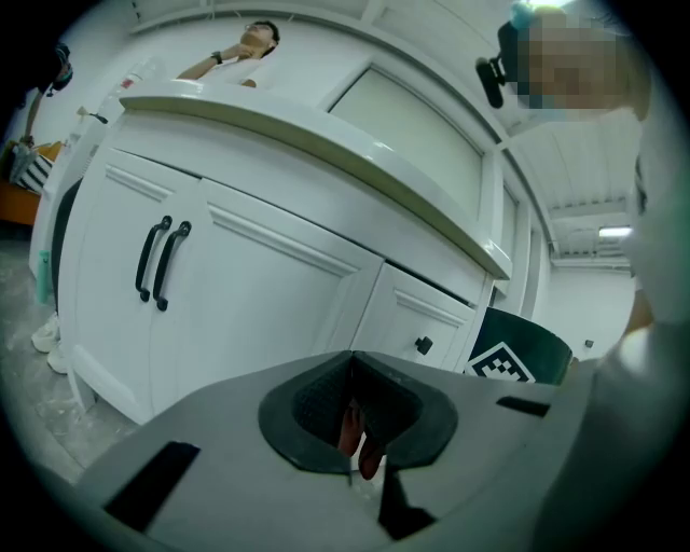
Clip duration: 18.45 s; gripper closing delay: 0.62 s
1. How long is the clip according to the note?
The clip lasts 18.45 s.
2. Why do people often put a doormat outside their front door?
To wipe dirty shoes
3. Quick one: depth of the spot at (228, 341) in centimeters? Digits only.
18.1
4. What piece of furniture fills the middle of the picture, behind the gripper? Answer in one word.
Cabinet
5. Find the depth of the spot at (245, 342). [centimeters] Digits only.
18.8
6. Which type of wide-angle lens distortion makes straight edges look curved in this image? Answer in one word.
Fisheye
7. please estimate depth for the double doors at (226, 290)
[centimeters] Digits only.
17.9
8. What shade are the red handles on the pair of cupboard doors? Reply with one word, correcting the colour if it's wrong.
Black
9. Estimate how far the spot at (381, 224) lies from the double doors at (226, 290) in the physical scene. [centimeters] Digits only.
23.2
